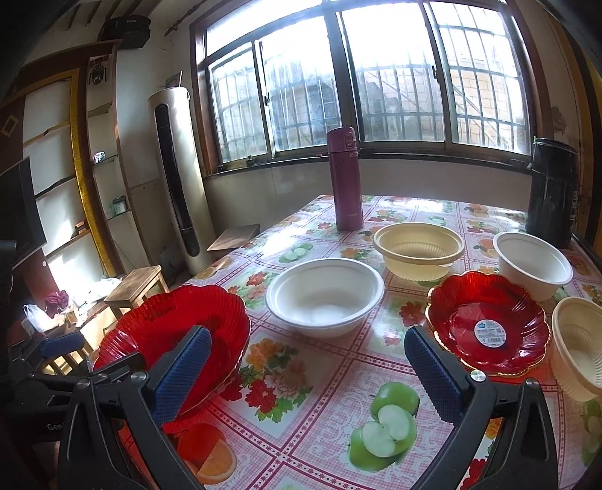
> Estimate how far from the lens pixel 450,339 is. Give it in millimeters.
198mm.
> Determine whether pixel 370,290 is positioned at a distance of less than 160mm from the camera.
Nope.
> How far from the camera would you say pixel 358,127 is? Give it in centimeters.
128.4cm.
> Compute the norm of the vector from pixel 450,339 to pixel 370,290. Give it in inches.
4.4in.
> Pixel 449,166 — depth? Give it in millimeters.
1010mm.
